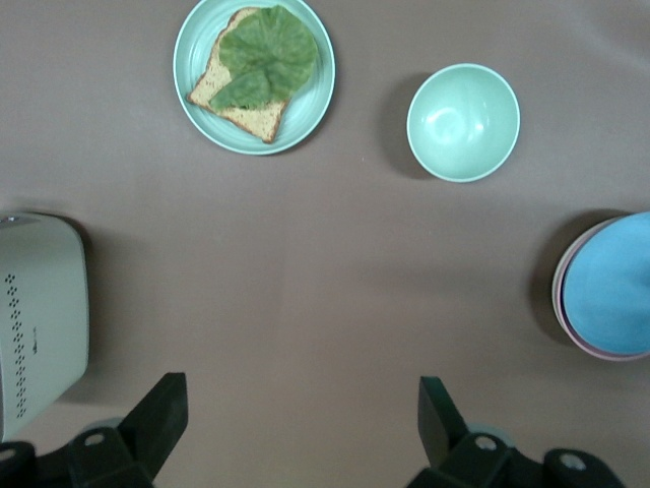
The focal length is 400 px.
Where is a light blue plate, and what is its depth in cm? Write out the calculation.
Position in the image: (206, 20)
Endpoints: (175, 77), (334, 77)
Span in pixels = 334 - 175 = 159 px
Real span ~ 19.7 cm
Depth = focal length * real span / span in pixels = 400 * 19.7 / 159 = 49.6 cm
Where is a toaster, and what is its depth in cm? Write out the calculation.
Position in the image: (44, 284)
Endpoints: (44, 216), (44, 409)
Span in pixels = 409 - 216 = 193 px
Real span ~ 24.0 cm
Depth = focal length * real span / span in pixels = 400 * 24.0 / 193 = 49.7 cm
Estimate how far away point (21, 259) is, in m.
0.427
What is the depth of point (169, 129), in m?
0.514
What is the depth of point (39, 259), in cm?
44.9
